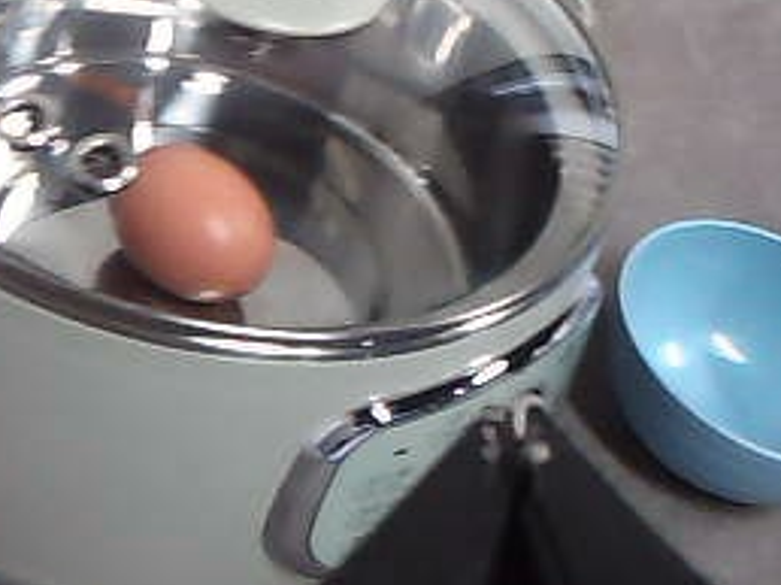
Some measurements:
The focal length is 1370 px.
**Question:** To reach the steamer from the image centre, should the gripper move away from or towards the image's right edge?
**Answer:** away from

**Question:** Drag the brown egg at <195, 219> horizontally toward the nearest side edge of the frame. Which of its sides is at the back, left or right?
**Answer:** right

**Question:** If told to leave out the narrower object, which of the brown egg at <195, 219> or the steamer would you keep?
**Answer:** the steamer

